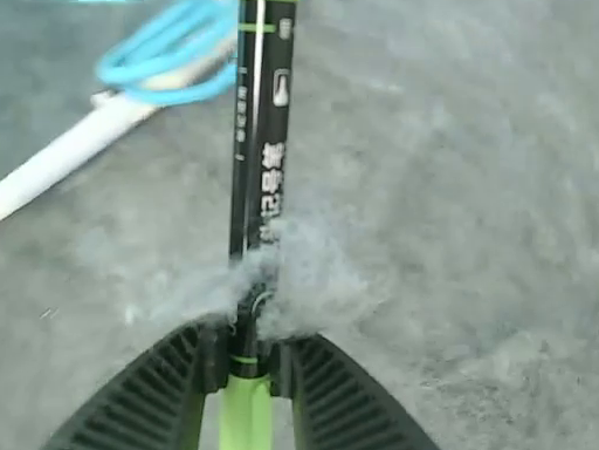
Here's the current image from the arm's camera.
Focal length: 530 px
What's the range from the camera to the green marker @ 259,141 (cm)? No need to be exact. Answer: Estimated at 10 cm.
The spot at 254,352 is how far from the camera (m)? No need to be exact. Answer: Looks like 0.12 m.
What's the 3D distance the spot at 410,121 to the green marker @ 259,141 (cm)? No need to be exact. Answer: 12 cm or so.
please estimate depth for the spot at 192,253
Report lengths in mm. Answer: Somewhere near 215 mm.
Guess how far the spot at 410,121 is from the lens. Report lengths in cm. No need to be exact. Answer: 21 cm from the camera.
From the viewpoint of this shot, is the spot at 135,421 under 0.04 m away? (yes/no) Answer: No
